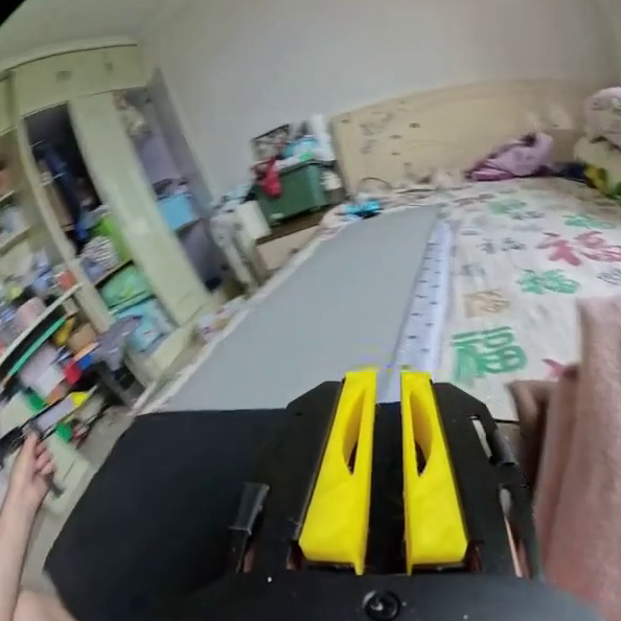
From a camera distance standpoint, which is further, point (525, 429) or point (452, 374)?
point (452, 374)

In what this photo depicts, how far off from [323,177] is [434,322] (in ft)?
8.521

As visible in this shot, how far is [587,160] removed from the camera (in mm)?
1280

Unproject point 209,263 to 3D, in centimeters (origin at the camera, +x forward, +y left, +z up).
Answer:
(422.5, 145.4, 69.5)

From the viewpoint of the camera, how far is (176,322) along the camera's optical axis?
3.483 metres

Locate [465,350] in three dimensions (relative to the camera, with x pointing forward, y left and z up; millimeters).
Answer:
(511, -301, -70)

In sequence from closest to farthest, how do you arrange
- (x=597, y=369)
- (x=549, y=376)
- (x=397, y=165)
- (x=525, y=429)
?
(x=597, y=369) < (x=525, y=429) < (x=549, y=376) < (x=397, y=165)

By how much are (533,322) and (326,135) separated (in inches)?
119.22

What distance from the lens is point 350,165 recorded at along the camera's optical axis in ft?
9.455

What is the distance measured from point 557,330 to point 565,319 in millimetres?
48

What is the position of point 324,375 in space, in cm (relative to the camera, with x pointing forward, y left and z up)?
(61.7, -2.8, -13.8)

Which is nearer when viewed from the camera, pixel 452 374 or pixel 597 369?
pixel 597 369

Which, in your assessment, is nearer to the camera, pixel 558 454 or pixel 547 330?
pixel 558 454

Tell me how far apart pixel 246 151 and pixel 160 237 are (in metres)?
1.386

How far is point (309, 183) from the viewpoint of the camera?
2.757 m

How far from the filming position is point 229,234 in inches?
119.98

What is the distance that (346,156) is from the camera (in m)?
2.876

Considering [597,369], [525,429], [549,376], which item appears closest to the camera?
[597,369]

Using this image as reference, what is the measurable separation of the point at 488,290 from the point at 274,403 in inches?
23.63

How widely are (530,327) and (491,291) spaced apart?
194mm

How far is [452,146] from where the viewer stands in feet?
7.894

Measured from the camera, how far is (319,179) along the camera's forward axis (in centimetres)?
282.2

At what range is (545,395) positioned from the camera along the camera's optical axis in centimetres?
24.9
